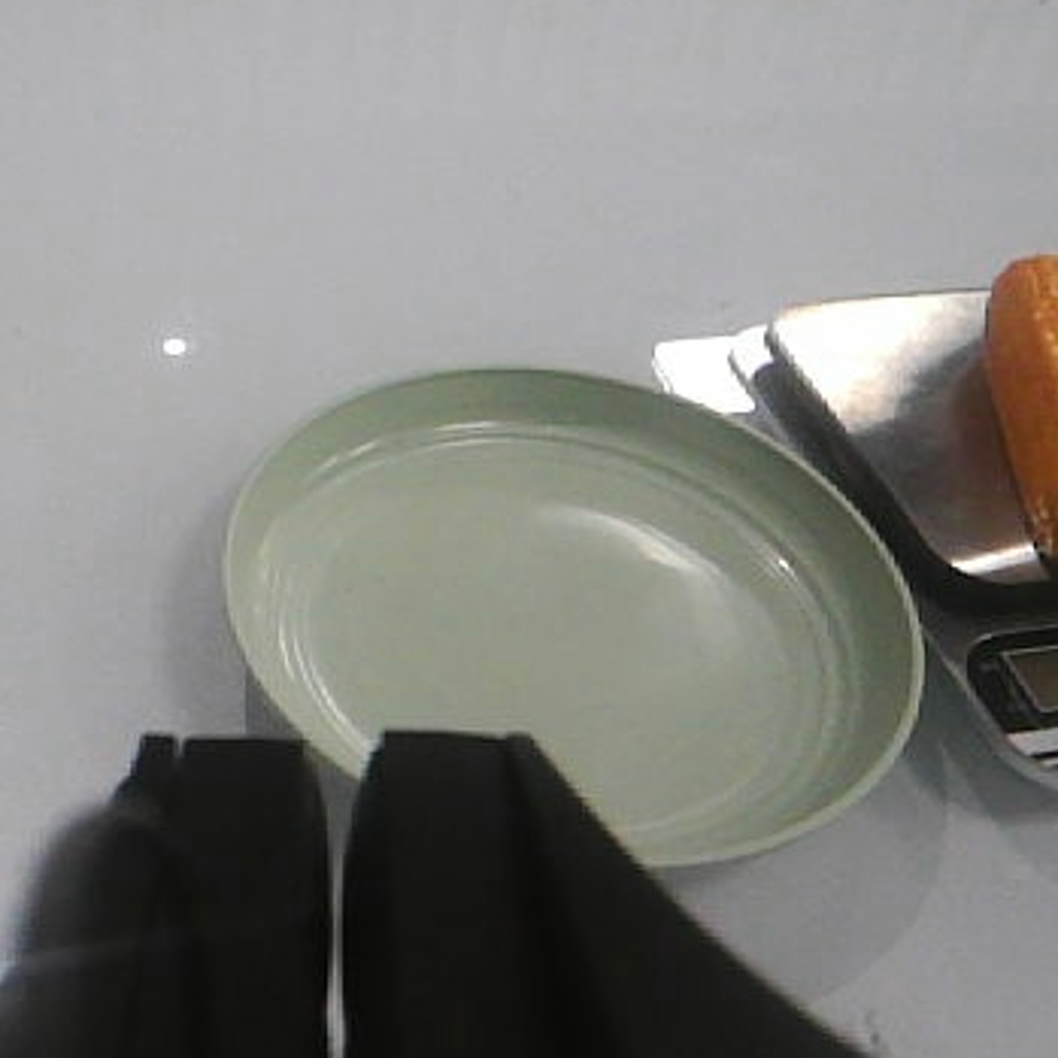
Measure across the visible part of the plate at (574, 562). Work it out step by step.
True size ≈ 19.5 cm
Edges: (238, 506), (918, 707)
Size in pixels = √((918 − 238)² + (707 − 506)²) = 709 px
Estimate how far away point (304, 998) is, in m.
0.086
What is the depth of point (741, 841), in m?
0.374
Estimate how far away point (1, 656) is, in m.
0.419
